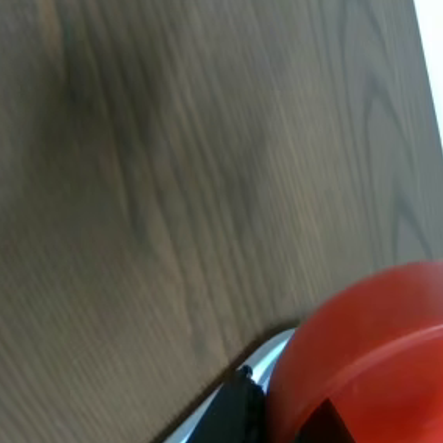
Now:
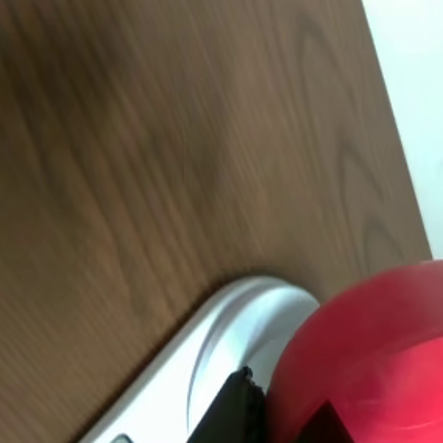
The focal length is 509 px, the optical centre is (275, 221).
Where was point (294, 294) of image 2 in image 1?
hidden
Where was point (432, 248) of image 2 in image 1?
out of view
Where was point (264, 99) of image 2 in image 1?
[330, 156]
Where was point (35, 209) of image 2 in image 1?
[119, 245]
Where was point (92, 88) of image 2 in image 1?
[181, 136]
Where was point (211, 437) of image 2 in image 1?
on the gripper
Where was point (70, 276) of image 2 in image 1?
[141, 311]
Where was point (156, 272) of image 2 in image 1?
[217, 314]
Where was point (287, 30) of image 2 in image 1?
[357, 93]
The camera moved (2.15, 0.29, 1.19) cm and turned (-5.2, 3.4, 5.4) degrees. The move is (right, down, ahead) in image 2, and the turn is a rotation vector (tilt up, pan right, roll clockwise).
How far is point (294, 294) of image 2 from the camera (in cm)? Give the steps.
In image 1: hidden, so can't triangulate
Depth by eye ≈ 35.9 cm
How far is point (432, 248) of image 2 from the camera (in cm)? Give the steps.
In image 1: out of view, so can't triangulate
Depth by eye ≈ 62.1 cm
